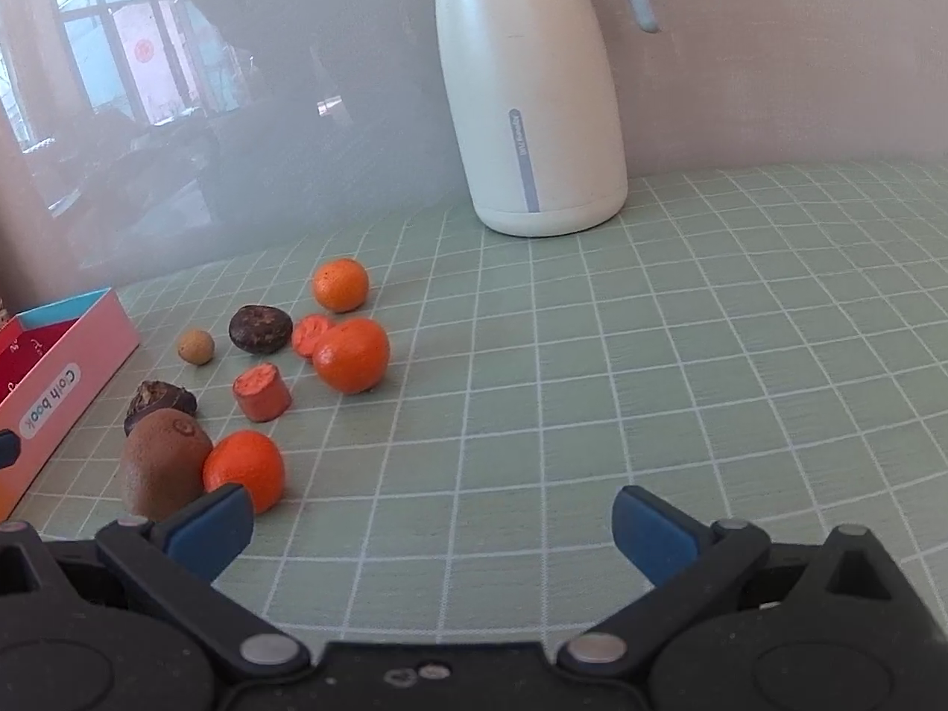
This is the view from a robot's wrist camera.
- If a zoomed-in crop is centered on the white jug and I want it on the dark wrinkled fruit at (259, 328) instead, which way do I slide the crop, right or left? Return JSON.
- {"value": "left"}
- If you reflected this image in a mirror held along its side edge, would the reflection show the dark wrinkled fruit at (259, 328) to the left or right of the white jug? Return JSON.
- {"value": "right"}
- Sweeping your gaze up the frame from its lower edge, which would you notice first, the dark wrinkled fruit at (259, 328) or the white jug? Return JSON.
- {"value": "the dark wrinkled fruit"}
